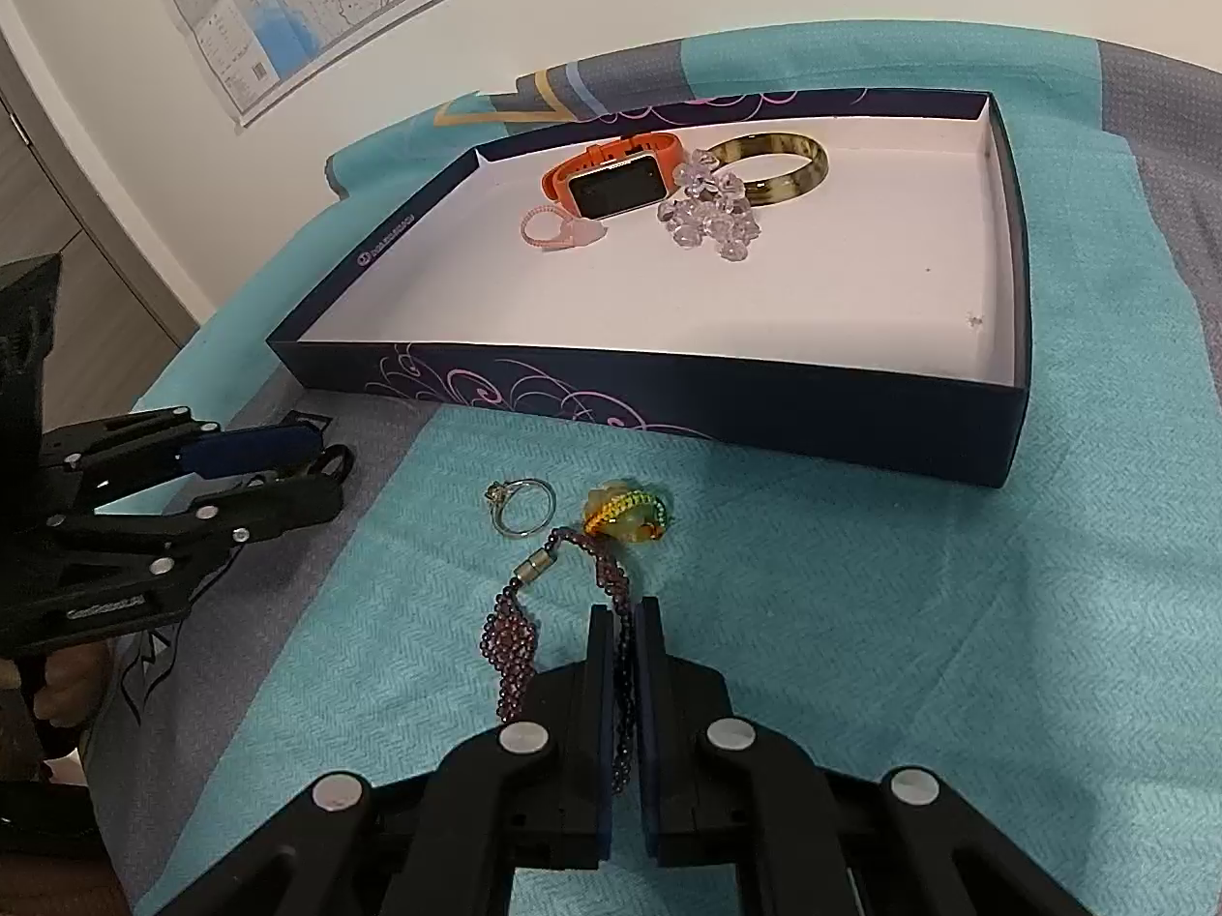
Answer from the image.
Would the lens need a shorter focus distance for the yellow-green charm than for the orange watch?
yes
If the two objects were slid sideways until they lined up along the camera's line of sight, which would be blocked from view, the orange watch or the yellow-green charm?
the orange watch
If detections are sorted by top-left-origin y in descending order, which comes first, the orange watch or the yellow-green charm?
the yellow-green charm
